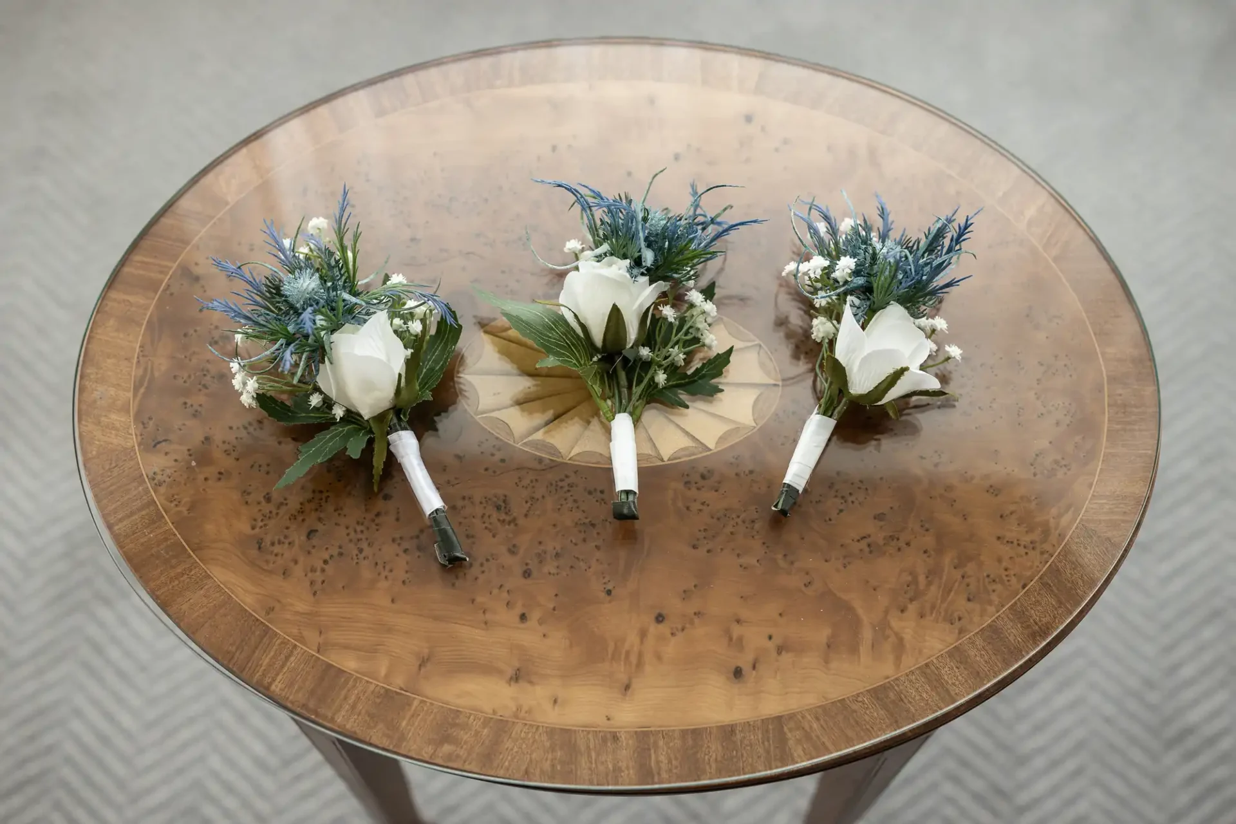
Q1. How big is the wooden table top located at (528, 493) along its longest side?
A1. 0.465 m

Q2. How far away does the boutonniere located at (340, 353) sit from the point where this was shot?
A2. 0.691 m

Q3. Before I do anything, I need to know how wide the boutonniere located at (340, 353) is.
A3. 0.092 m

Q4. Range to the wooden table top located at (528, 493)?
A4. 0.716 m

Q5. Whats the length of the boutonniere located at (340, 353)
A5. 0.165 m

